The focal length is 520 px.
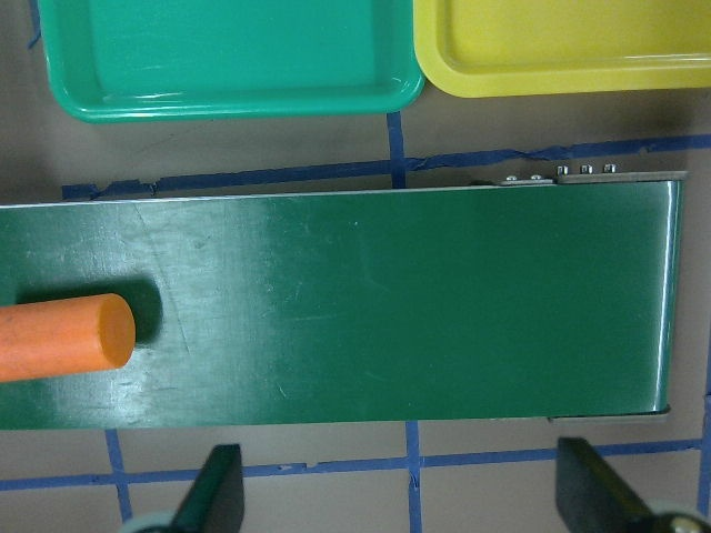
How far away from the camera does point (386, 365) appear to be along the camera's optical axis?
1.091 ft

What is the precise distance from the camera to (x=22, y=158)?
1.243 ft

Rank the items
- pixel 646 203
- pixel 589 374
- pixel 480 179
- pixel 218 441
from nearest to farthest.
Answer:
pixel 646 203, pixel 589 374, pixel 480 179, pixel 218 441

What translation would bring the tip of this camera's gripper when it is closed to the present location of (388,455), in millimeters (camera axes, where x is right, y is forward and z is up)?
(13, 263, -97)

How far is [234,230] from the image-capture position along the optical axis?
0.316 meters

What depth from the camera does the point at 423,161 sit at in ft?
1.226

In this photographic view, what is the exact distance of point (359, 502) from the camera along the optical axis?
0.433 m

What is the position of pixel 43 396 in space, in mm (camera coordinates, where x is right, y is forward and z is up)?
(-210, 344, -87)

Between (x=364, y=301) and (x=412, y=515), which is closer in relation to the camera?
(x=364, y=301)

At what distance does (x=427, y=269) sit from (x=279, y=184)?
0.434 ft

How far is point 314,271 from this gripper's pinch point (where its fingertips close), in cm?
17.4

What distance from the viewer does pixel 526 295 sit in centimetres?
32.1

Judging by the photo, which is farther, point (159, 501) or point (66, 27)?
point (159, 501)

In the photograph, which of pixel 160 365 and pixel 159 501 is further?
pixel 159 501

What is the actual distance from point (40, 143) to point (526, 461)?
1.470 ft

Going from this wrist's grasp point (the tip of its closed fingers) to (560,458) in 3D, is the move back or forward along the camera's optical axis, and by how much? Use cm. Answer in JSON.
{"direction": "back", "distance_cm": 1.9}

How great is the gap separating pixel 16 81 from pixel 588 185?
396 mm

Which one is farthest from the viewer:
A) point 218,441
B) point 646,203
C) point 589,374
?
point 218,441

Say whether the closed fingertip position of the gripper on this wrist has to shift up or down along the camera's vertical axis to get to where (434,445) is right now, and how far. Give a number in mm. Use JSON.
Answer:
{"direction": "down", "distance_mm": 88}

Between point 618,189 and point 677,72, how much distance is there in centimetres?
9.6

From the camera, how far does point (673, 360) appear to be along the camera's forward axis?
1.321 ft

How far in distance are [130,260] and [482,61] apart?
0.879ft

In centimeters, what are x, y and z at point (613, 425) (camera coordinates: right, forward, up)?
(20.6, 41.5, -12.8)

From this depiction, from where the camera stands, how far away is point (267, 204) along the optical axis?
12.30 inches

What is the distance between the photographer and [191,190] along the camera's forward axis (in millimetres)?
381

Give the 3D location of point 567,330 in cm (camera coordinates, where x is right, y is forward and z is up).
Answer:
(13.2, 32.5, -4.0)

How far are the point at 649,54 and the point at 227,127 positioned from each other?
29.8 centimetres
